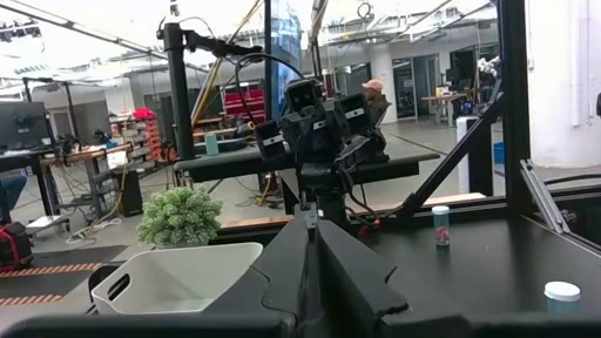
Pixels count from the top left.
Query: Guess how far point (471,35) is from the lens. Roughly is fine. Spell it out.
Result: one hundred seventy-four inches
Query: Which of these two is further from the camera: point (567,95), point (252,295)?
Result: point (567,95)
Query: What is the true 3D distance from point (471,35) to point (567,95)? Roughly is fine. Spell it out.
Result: fifty-seven inches
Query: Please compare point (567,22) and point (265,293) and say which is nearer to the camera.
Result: point (265,293)
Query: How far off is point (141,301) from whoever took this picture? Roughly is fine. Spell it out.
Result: eighteen inches
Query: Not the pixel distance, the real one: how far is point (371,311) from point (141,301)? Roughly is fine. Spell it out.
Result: eighteen inches
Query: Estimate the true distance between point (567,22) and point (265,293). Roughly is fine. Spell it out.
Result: one hundred fifty-seven inches
